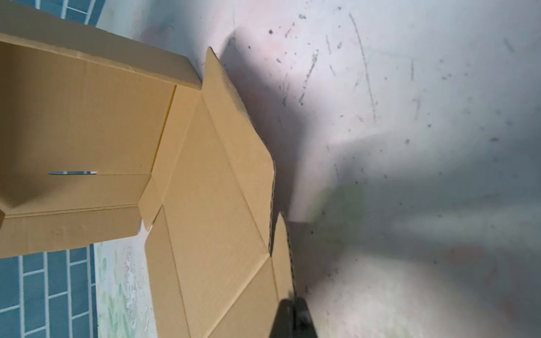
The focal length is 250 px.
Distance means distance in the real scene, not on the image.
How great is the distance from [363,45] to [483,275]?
0.324ft

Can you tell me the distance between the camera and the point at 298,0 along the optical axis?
0.142 metres

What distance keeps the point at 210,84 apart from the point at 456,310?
18.1 cm

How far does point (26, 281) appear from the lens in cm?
64.3

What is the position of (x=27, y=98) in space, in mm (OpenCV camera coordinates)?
(-179, -49, 198)

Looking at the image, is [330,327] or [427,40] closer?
[427,40]

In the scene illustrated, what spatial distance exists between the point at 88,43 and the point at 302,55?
139 millimetres

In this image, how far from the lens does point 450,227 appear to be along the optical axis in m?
0.089

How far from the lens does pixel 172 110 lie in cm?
24.7

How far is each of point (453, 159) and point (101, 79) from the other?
242mm

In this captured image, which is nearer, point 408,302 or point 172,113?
point 408,302

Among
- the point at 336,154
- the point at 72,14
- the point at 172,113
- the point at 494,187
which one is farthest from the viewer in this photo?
the point at 72,14

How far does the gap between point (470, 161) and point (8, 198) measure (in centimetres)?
37.4

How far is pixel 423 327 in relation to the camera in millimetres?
97

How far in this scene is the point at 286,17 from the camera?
150mm

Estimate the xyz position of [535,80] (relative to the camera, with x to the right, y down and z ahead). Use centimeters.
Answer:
(8.2, -2.6, 7.2)

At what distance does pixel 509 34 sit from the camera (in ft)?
0.249

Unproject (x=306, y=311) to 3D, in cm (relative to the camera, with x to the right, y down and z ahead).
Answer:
(1.3, 4.6, 8.6)

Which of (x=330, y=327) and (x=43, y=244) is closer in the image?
(x=330, y=327)

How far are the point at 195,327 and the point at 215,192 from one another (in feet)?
0.380

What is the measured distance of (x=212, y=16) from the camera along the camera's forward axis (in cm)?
21.3

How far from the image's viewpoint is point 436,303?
0.305 ft

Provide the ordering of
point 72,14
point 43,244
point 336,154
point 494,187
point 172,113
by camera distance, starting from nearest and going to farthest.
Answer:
point 494,187, point 336,154, point 172,113, point 43,244, point 72,14
